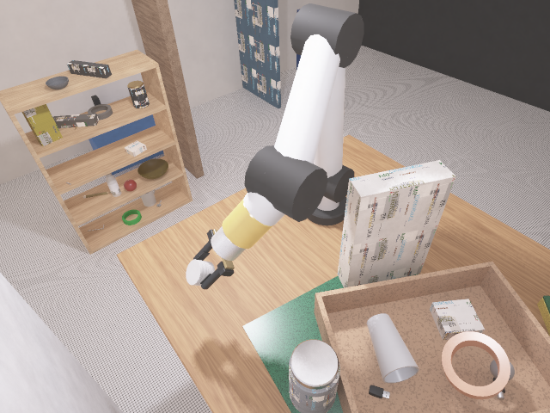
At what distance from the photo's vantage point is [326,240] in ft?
3.284

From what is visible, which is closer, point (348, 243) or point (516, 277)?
point (348, 243)

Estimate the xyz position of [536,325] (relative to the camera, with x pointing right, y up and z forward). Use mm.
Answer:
(496, -226, 725)

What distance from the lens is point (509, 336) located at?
0.786 meters

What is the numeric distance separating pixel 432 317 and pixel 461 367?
0.111m

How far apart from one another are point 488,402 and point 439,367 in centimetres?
9.4

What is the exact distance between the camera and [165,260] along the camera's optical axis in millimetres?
973

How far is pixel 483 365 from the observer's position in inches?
29.37

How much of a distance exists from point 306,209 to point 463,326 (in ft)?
1.434

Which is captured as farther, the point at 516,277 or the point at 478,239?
the point at 478,239

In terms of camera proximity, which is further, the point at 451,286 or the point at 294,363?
the point at 451,286

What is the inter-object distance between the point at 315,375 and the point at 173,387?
1.073 m

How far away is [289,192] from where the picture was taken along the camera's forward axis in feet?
1.897

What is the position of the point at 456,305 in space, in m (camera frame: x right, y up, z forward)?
(0.386, -0.209, 0.812)

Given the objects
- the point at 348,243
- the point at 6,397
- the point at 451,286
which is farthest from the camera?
the point at 451,286

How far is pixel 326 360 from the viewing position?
63.3cm

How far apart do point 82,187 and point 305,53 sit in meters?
2.135

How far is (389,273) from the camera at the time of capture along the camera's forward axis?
0.874 meters

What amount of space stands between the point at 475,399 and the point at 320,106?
60.2 centimetres

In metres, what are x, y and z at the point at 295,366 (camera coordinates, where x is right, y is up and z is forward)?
(0.033, -0.263, 0.627)

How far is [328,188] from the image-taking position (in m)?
0.951

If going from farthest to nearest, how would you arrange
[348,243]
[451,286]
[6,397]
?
[451,286] → [348,243] → [6,397]

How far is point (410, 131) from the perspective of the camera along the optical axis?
2710mm
